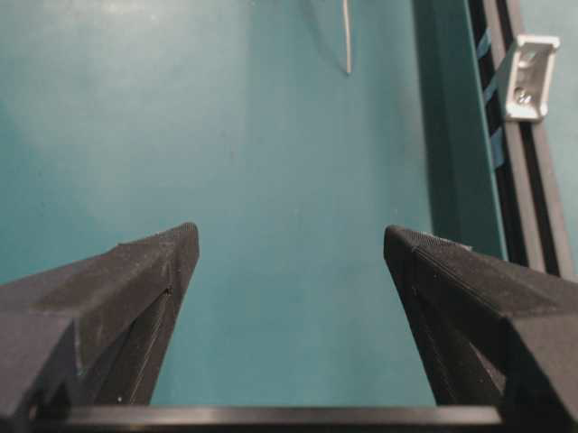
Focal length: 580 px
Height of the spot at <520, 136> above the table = 0.034 m
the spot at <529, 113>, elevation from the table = 0.038 m
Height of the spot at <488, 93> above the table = 0.024 m
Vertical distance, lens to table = 0.257 m
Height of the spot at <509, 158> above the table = 0.034 m
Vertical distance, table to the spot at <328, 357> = 0.000 m
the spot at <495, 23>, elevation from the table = 0.034 m
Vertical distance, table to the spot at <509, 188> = 0.031 m
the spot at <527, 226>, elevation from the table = 0.037 m
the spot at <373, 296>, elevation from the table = 0.000 m
